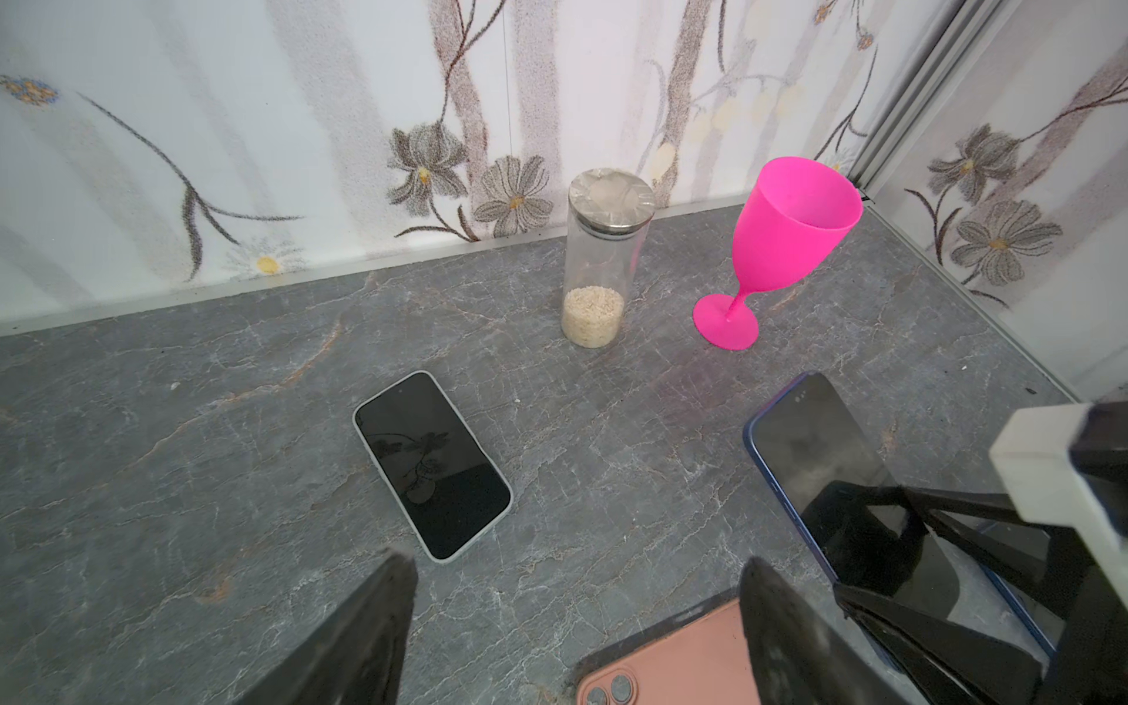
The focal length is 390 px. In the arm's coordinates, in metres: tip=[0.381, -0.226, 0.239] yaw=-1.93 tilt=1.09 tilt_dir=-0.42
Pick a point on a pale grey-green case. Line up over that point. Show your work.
Pale grey-green case: pixel (433, 465)
Where the gripper would land: (539, 626)
Offset right in the picture ~ -0.092 m
Offset up in the picture ~ 0.104 m
Picture right, in the arm's axes = (cos(yaw), sin(yaw)) = (cos(-1.93), sin(-1.93)) = (-0.352, -0.936)
Picture up, in the arm's axes = (-sin(yaw), cos(yaw)) = (0.936, -0.352)
Move = offset right * picture right + offset up * picture up = -0.092 * (-0.352, -0.936) + 0.104 * (0.936, -0.352) = (0.130, 0.050) m
Goal = tip + move = (0.381, -0.226) + (0.130, 0.050) = (0.511, -0.176) m
Length of the move = sqrt(0.130**2 + 0.050**2) = 0.139 m
Lined up to begin with (within 0.02 m)? 0.139 >= 0.02, so no
